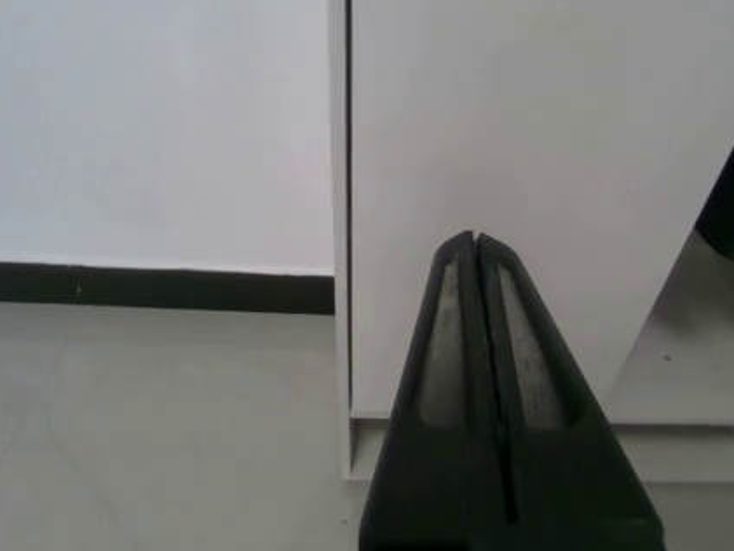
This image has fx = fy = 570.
Operator: If I'm looking through this camera, how far away is point x=211, y=279?
[a] 2564 mm [b] 1686 mm [c] 1109 mm [d] 730 mm
Robot: d
Operator: distance point x=299, y=396 and point x=408, y=279
[a] 340 mm [b] 228 mm
Robot: a
Operator: Please tell me the depth of the white wall at x=101, y=98 as seen from the camera.
[a] 588 mm [b] 271 mm
Robot: a
Operator: Is it the case that point x=408, y=279 is closer to the camera than point x=169, y=422?
[a] Yes [b] No
Robot: a
Operator: Which one is closer to the lens, point x=351, y=234 or point x=77, y=274, in this image?
[a] point x=351, y=234 [b] point x=77, y=274
Robot: a
